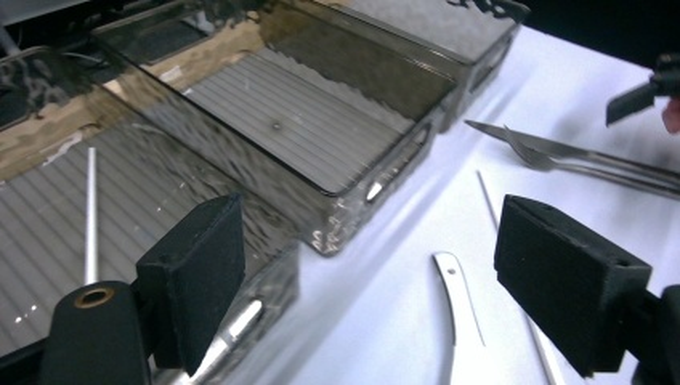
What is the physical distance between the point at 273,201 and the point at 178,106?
97mm

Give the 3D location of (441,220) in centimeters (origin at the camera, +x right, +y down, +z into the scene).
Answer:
(8.2, 2.2, 28.1)

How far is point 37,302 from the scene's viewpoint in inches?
8.67

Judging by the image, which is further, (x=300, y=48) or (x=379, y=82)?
(x=300, y=48)

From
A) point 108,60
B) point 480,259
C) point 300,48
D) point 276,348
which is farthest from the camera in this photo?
point 300,48

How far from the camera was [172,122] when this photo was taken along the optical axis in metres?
0.281

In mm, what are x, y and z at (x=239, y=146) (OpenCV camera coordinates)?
(-66, -30, 228)

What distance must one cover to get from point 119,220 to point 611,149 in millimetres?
450

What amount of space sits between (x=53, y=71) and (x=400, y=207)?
293mm

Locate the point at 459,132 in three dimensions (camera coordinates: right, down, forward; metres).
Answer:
(0.119, -0.060, 0.347)

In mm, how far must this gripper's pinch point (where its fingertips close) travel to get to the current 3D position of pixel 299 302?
142

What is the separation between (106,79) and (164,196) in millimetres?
123

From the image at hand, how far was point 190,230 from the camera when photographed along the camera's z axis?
0.076 m

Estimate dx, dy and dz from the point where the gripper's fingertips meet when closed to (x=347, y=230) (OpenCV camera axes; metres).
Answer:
(-0.005, 0.018, 0.126)

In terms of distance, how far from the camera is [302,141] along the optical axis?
323 millimetres

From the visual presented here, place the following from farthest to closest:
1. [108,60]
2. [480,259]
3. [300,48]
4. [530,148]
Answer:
1. [300,48]
2. [530,148]
3. [108,60]
4. [480,259]

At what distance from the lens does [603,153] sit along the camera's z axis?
332 millimetres

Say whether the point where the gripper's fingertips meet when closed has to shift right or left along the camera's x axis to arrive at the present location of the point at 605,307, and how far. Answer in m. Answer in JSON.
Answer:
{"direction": "right", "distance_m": 0.041}

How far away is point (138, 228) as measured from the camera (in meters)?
0.256

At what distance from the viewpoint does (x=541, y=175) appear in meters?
0.318

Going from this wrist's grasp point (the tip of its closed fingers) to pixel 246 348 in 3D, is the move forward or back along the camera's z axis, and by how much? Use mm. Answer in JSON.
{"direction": "forward", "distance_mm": 87}

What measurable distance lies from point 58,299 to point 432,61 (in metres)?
0.323

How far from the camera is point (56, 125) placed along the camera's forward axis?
0.289 meters

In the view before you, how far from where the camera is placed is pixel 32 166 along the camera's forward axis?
0.932 feet

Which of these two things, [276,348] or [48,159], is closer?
[276,348]

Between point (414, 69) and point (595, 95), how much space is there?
10.19 inches

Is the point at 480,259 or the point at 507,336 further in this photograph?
the point at 480,259
